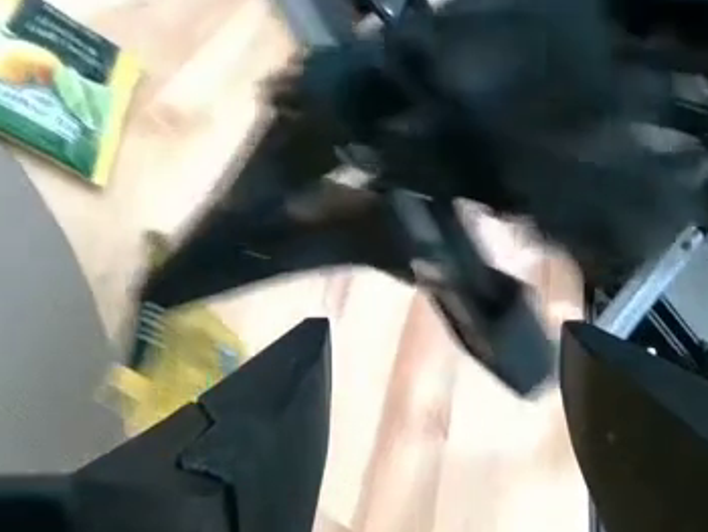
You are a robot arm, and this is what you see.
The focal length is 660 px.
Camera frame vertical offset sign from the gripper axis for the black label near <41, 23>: up
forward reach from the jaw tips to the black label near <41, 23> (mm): 191
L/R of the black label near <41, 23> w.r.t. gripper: left
